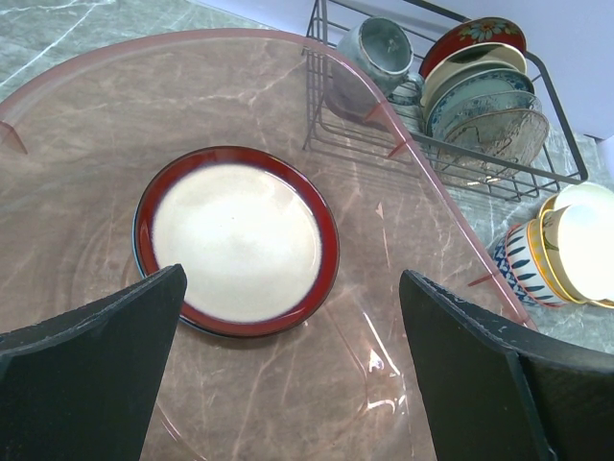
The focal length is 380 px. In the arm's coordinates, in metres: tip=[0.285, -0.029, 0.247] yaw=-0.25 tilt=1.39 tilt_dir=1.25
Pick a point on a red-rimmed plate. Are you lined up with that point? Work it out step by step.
Red-rimmed plate: at (228, 211)
Going straight down, the gripper lands at: (202, 364)
Gap right in the image: about 0.001 m
Gap up in the image: about 0.144 m
Image right, in the arm's axes = (cos(yaw), sin(yaw)) = (cos(-0.25), sin(-0.25)) = (0.969, -0.247)
Image up, in the arm's axes = (-sin(yaw), cos(yaw)) = (0.247, 0.969)
Move = gap right * image right + gap up * image up = 0.001 * (0.969, -0.247) + 0.144 * (0.247, 0.969) = (0.037, 0.139) m
Target = tip + move = (0.285, -0.029) + (0.037, 0.139) = (0.322, 0.110) m
Length of the move = sqrt(0.037^2 + 0.139^2) = 0.144 m
Lined up (within 0.02 m)? 0.144 >= 0.02, so no
